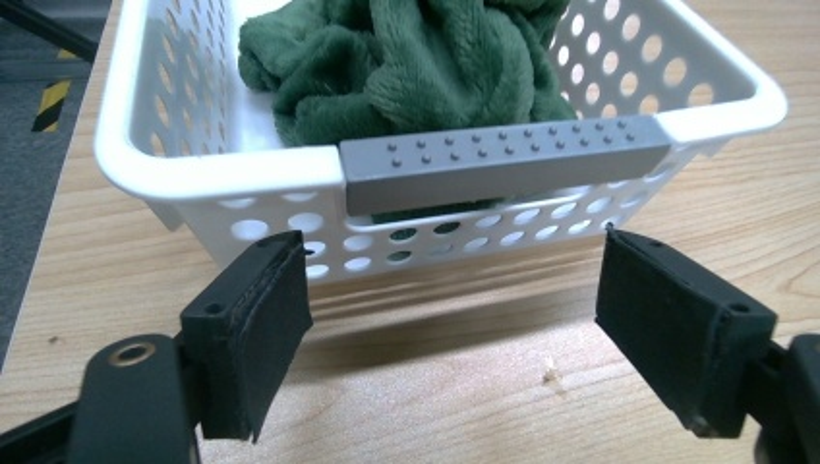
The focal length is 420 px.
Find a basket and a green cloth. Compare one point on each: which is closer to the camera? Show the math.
Basket: pixel (668, 91), depth ~ 14.8 cm
Green cloth: pixel (434, 64), depth ~ 12.3 cm
Depths: 12.3 < 14.8
Closer to the camera: green cloth
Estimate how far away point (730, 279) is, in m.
0.173
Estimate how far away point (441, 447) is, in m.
0.127
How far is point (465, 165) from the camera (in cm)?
9.1
